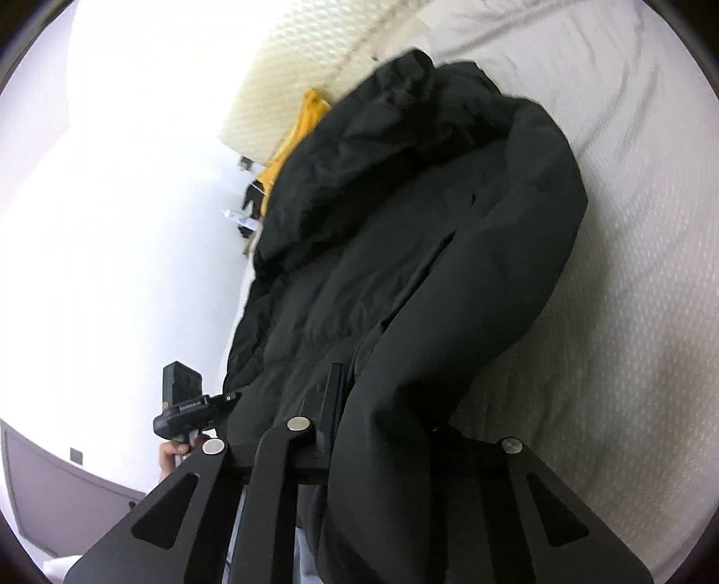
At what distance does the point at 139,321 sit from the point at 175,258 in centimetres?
41.7

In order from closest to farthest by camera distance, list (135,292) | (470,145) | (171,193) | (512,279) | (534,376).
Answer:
(512,279), (534,376), (470,145), (135,292), (171,193)

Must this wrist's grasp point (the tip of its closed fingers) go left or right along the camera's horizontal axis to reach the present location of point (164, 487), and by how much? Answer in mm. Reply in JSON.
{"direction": "left", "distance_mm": 54}

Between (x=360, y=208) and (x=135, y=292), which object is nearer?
(x=360, y=208)

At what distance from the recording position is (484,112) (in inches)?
7.24

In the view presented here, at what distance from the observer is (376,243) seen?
0.27 meters

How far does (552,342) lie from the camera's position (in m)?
0.12

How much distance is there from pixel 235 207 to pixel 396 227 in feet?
5.56

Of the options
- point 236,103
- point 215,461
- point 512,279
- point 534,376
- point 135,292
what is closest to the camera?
point 215,461

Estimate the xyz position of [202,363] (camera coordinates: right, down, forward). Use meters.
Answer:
(-0.845, 0.346, 1.296)

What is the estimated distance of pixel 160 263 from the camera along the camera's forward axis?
124.8cm

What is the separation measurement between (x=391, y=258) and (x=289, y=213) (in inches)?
6.66

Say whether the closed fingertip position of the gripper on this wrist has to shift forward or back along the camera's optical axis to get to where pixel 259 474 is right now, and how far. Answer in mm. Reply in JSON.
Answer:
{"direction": "back", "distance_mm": 70}

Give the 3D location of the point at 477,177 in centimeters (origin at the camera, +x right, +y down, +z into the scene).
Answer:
(10.1, -10.5, 20.5)

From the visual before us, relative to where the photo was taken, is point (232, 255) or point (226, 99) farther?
point (232, 255)

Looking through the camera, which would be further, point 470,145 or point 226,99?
point 226,99

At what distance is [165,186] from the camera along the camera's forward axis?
4.369 feet

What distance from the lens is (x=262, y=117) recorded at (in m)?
1.03

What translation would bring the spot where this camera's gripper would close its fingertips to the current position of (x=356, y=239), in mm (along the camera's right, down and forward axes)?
(-5, -105, 180)

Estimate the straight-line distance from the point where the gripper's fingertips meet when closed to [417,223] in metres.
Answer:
0.16

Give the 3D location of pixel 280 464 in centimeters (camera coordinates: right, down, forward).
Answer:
(-2.2, 4.5, 6.4)

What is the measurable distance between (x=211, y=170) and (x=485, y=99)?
1.77 metres

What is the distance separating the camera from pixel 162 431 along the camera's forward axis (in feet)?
0.94

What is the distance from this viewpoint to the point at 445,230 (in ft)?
0.69

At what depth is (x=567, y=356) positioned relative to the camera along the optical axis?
115 mm

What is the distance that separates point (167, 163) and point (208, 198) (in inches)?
16.98

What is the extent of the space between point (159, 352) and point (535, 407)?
1.55 m
